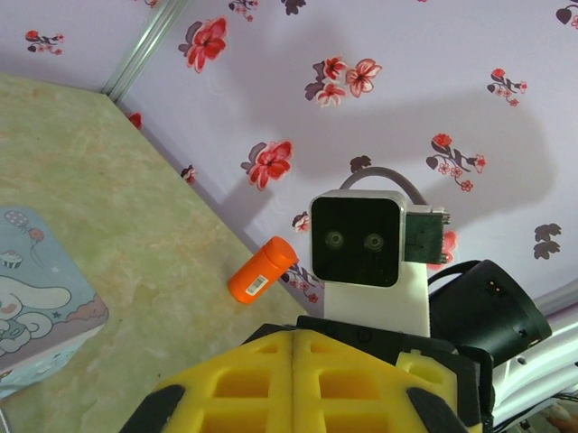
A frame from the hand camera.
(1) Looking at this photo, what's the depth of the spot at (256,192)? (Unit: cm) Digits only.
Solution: 75.0
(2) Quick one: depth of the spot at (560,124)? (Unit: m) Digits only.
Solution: 0.589
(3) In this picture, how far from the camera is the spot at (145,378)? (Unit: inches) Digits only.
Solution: 13.9
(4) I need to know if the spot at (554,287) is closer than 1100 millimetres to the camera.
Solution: Yes.
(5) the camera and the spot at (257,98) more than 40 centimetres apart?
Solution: Yes.
